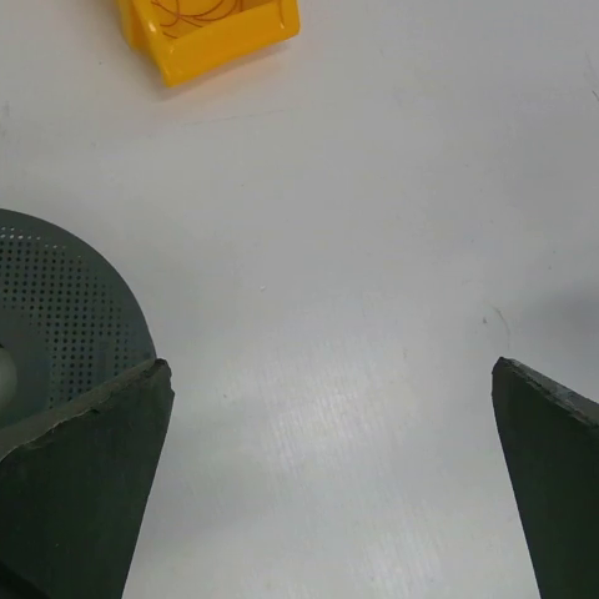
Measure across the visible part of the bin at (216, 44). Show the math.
True size: about 11.1 cm
Edge pixels: (129, 43), (277, 43)
Size in the image = 277 - 129 = 148 px
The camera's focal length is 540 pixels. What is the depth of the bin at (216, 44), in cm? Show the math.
Depth = focal length * true size / size in the image = 540 * 11.1 / 148 = 40.5 cm
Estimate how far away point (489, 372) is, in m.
0.444
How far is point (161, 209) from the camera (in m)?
0.403
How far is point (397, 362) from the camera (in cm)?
42.4
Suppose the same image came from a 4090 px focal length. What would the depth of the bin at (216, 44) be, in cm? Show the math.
Depth = focal length * true size / size in the image = 4090 * 11.1 / 148 = 306.8 cm
